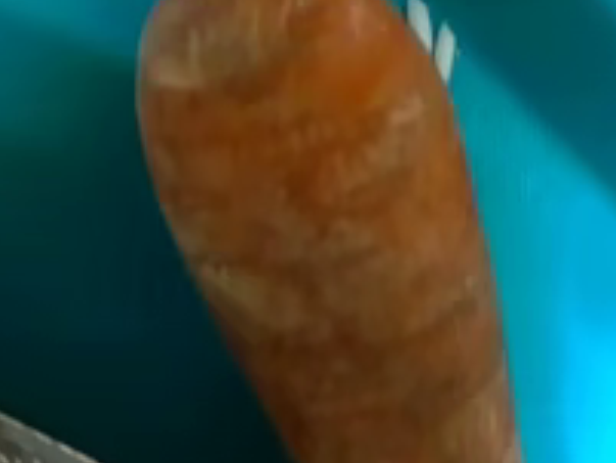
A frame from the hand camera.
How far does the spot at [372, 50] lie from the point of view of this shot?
0.083 m
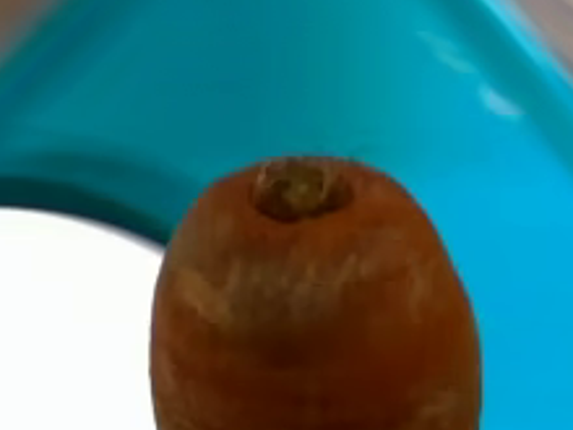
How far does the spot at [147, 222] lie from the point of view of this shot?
0.269 m
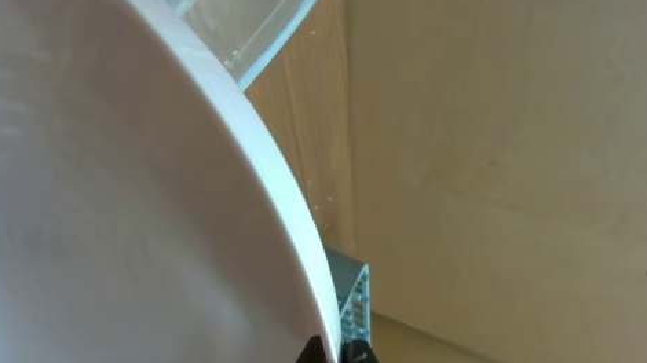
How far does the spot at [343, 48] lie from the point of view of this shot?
0.650 m
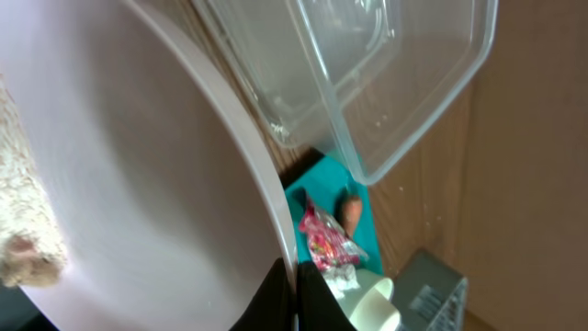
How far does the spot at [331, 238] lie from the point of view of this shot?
0.346 m
